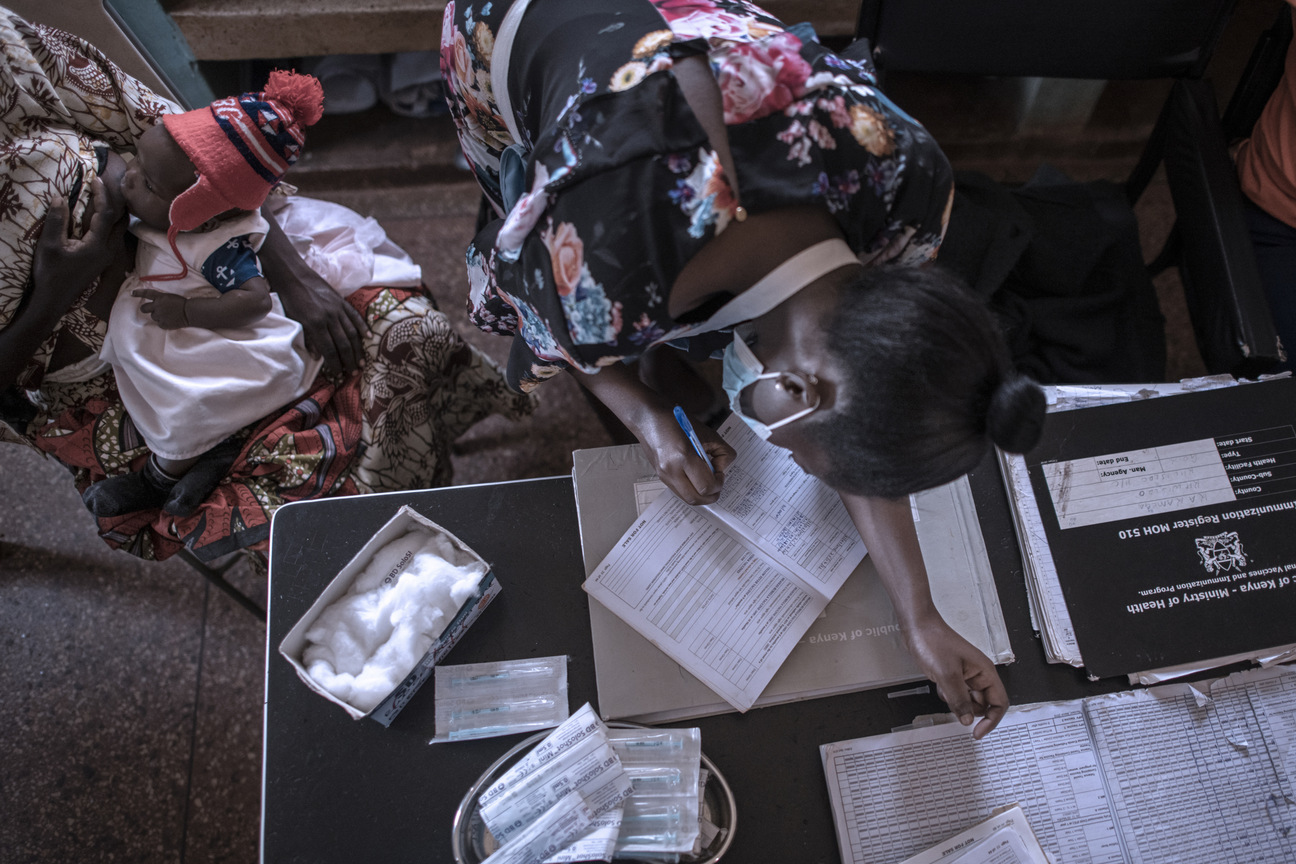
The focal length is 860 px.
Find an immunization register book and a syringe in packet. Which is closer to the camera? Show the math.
Immunization register book: at (756, 584), depth ≈ 91.3 cm
Syringe in packet: at (557, 777), depth ≈ 77.7 cm
Comparison: 77.7 < 91.3
Closer to the camera: syringe in packet
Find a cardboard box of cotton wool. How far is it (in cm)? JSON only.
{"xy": [390, 617], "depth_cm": 84.9}
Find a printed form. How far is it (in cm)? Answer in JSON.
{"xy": [733, 569], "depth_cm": 91.6}
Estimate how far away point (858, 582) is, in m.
0.927
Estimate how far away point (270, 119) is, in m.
1.052
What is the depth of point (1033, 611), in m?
0.927
